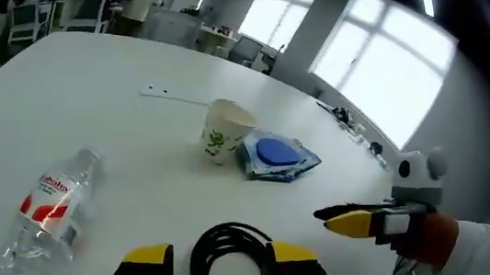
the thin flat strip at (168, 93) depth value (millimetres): 408
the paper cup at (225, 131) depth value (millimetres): 256
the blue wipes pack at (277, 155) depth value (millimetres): 363
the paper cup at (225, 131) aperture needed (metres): 0.062
